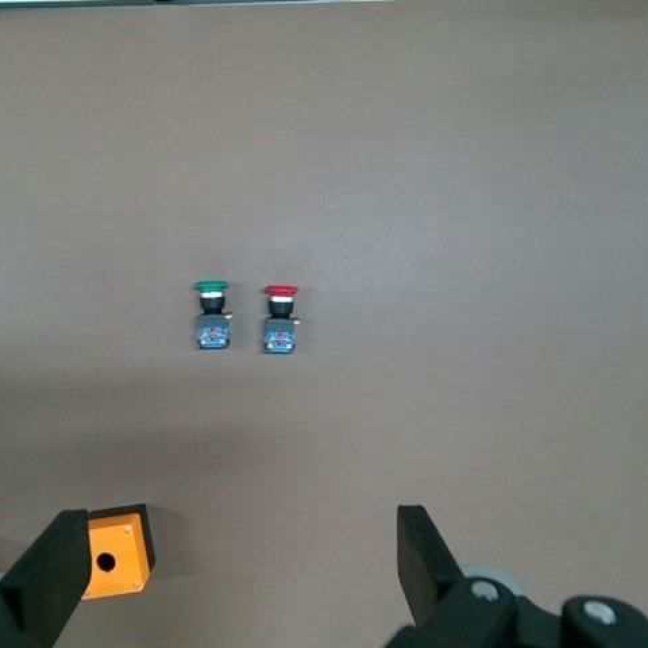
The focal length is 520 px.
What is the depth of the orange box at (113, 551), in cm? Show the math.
Actual size ≈ 9.1 cm
Edge pixels: (109, 513), (119, 595)
Size in the image = sqrt((119 - 109)^2 + (595 - 513)^2) = 83 px
Depth = focal length * actual size / size in the image = 520 * 9.1 / 83 = 57.0 cm
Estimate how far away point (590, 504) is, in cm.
63.8
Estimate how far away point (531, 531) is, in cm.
64.1
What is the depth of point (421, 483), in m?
0.639
